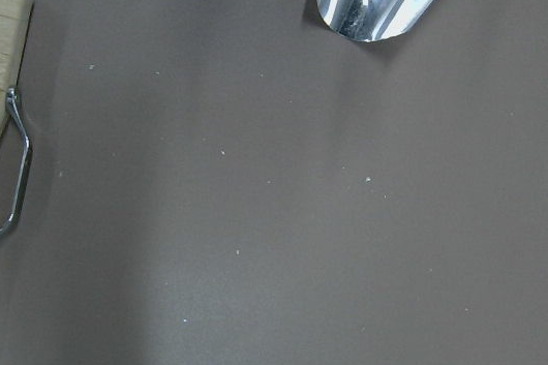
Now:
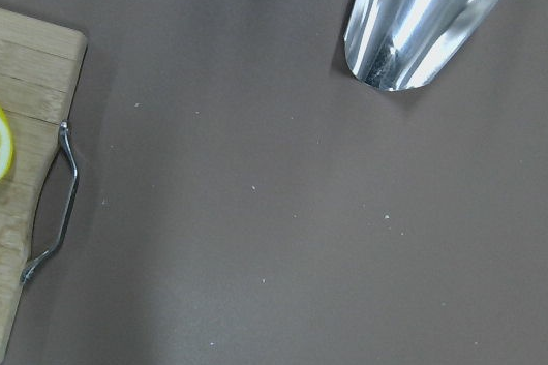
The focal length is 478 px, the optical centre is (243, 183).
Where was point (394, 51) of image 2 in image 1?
[368, 0]
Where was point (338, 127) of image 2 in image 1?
[312, 84]
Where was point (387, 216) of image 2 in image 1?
[368, 178]
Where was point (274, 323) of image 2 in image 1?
[251, 296]
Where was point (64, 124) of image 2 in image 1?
[11, 90]
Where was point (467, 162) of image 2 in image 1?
[453, 117]
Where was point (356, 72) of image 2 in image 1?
[329, 23]
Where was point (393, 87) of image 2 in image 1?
[369, 38]
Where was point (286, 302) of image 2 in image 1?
[263, 274]
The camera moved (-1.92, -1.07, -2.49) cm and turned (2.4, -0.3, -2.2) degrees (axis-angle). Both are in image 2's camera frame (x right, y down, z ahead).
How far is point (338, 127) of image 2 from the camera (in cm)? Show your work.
In image 1: (312, 84)
Lens distortion: small
Without the rotation = (312, 84) rotated by (-2.4, 0.3, 2.2) degrees = (317, 107)
Parallax in x = 317 − 338 = -21 px
Pixels from centre = 317 − 243 = 74 px
Depth = (focal length × move right − pixels from centre × move ahead) / parallax = (478 × (-1.92) − 74 × (-2.49)) / (-21) = (-917.76 − (-184.26)) / (-21) = -733.5 / (-21) = 34.9 cm
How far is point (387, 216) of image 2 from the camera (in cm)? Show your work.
In image 1: (368, 178)
Lens distortion: small
Without the rotation = (368, 178) rotated by (-2.4, 0.3, 2.2) degrees = (370, 203)
Parallax in x = 370 − 387 = -17 px
Pixels from centre = 370 − 243 = 127 px
Depth = (focal length × move right − pixels from centre × move ahead) / parallax = (478 × (-1.92) − 127 × (-2.49)) / (-17) = (-917.76 − (-316.23)) / (-17) = -601.53 / (-17) = 35.4 cm
